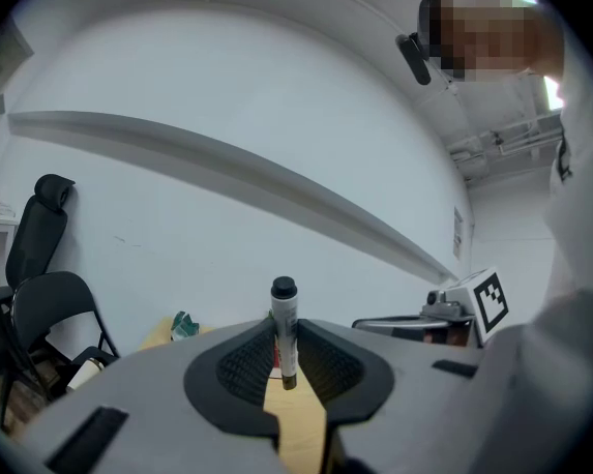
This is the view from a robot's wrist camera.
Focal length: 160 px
Q1. what is distance of the marker near column 283, row 329 to the camera
Report lengths in m.
A1. 0.102

Q2. Range to the surface at column 418, row 152, in m?
A2. 1.080

Q3. Distance from the surface at column 375, row 304 to the marker near column 283, row 329, in m?
A3. 1.134

Q4. Find the distance between the surface at column 397, row 198 and the surface at column 418, row 152. Report lengths in m.
A4. 0.672

Q5. Give me the depth of the surface at column 397, row 198. Report lengths in m.
A5. 0.885

Q6. Measure the straight-line distance from the surface at column 343, row 127 to the surface at column 179, row 175. Report lengths in m.
A6. 0.859

Q7. What's nearer the camera in this picture, the surface at column 343, row 127 or the surface at column 179, row 175?
A7. surface at column 179, row 175

Q8. From this vantage point, how far off is the surface at column 375, row 304, in m?
A8. 0.993

